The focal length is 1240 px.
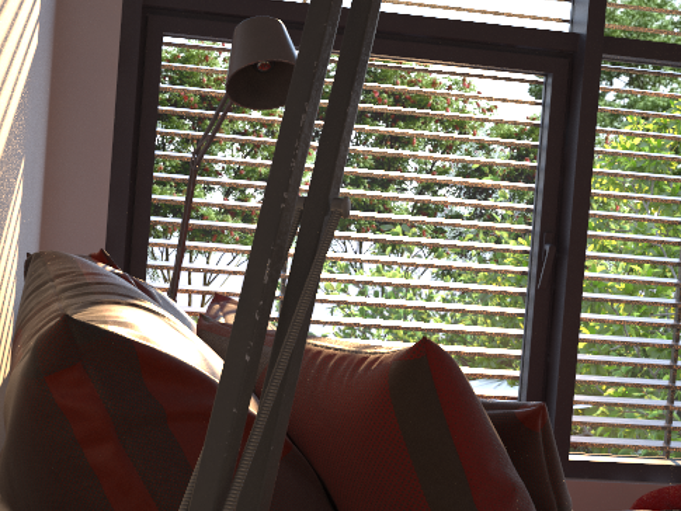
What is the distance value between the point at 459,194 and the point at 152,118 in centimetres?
103

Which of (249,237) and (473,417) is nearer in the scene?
(473,417)

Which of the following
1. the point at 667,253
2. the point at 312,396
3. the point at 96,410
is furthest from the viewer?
the point at 667,253

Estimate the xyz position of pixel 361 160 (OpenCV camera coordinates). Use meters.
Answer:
(0.07, -0.31, 4.04)

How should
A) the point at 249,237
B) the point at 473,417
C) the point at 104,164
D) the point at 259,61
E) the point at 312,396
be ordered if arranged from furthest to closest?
the point at 249,237, the point at 104,164, the point at 259,61, the point at 312,396, the point at 473,417

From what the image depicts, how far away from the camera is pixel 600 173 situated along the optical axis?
4200 millimetres

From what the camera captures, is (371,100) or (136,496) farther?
(371,100)

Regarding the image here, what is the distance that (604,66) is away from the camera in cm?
420

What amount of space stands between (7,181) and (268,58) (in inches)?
32.4

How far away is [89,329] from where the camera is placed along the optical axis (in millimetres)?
1040

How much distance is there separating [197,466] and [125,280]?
133 centimetres

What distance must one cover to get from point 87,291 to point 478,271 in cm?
277

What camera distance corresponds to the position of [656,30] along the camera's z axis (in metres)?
4.24

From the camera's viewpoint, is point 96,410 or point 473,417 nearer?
point 96,410

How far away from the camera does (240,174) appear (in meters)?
3.96

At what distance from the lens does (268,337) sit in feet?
5.27

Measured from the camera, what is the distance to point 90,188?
3.70 metres

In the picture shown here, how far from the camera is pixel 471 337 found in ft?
13.5

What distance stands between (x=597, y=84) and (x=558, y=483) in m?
2.66

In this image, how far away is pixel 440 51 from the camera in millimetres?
4040

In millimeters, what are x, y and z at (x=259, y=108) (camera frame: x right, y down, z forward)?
(-196, -350, 2985)

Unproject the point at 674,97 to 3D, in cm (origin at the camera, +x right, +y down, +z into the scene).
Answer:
(112, -53, 425)

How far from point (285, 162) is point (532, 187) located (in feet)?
12.3
